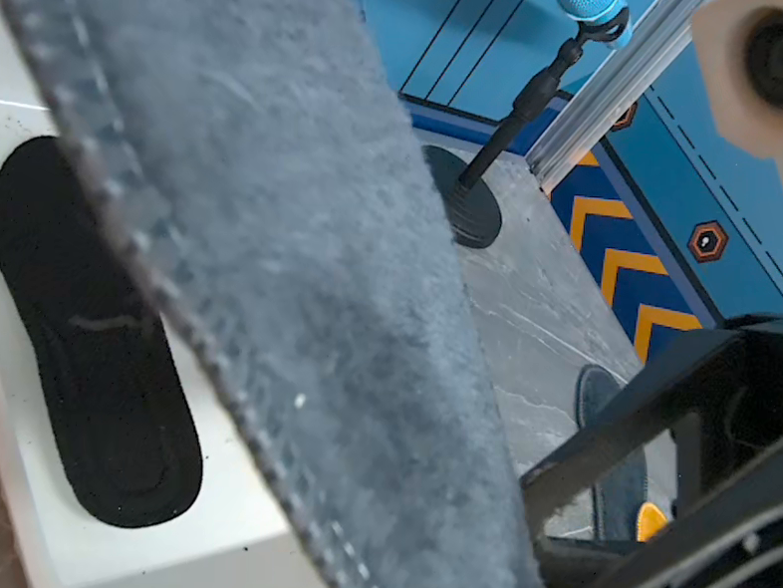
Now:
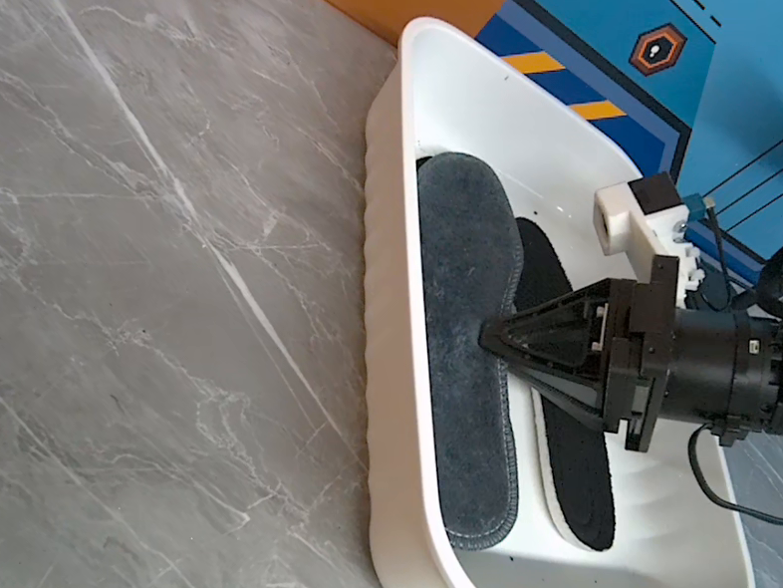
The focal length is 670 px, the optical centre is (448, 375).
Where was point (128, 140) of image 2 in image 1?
out of view
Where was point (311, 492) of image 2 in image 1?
out of view
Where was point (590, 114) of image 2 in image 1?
hidden
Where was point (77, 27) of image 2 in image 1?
out of view
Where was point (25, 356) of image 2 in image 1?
out of view
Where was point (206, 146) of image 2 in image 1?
out of view
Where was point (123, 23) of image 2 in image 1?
out of view
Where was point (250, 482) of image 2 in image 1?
out of view
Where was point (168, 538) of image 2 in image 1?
out of view
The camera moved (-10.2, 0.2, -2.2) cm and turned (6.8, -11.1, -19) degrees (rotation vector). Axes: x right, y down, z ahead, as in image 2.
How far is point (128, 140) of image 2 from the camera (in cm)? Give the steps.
Match in image 1: out of view, so can't triangulate
Estimated depth ~ 32.8 cm
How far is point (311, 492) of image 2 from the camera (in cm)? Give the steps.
Match in image 1: out of view, so can't triangulate
Estimated depth ~ 31.5 cm
